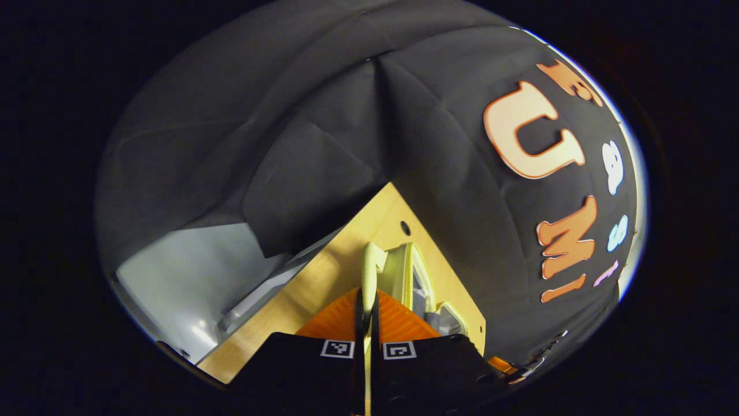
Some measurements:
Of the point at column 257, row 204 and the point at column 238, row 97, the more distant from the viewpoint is the point at column 257, row 204.
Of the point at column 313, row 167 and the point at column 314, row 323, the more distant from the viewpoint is the point at column 313, row 167.
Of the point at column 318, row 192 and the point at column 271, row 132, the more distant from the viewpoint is the point at column 318, row 192.
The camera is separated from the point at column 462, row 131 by 48.1 cm.
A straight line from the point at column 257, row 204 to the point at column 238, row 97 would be 57.1 cm long.
